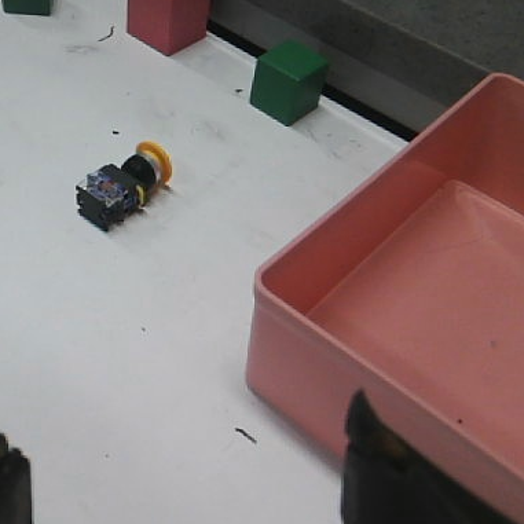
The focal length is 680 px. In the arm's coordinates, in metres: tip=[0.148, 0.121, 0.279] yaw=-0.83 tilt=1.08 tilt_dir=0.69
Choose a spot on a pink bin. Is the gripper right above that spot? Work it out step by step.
Pink bin: at (450, 293)
Spot straight below the gripper: below the picture
Error right in the picture: about 0.227 m
Error up in the picture: about 0.280 m
Picture right, in the arm's axes = (cos(yaw), sin(yaw)) = (cos(-0.83), sin(-0.83)) = (0.675, -0.738)
Picture up, in the arm's axes = (-sin(yaw), cos(yaw)) = (0.738, 0.675)
Move = error right * picture right + error up * picture up = 0.227 * (0.675, -0.738) + 0.280 * (0.738, 0.675) = (0.360, 0.021) m
Target = tip + move = (0.148, 0.121) + (0.360, 0.021) = (0.508, 0.142) m
Length of the move = sqrt(0.360^2 + 0.021^2) = 0.361 m
Lined up (within 0.02 m)? 0.361 >= 0.02, so no
